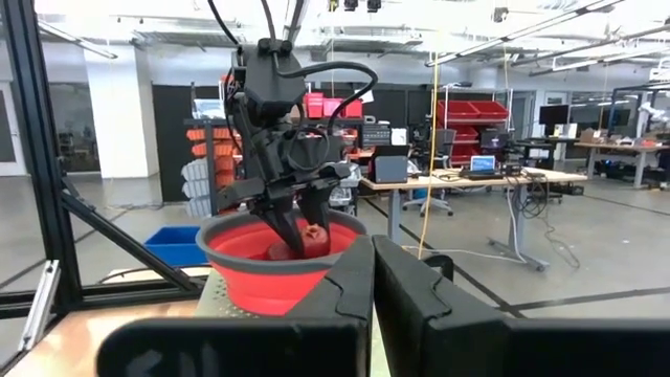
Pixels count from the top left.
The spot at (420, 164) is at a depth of 3.00 metres.
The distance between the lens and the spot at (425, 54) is 5.27 metres.
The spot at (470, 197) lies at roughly 5.15 metres from the camera.
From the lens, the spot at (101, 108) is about 4.85 metres away.
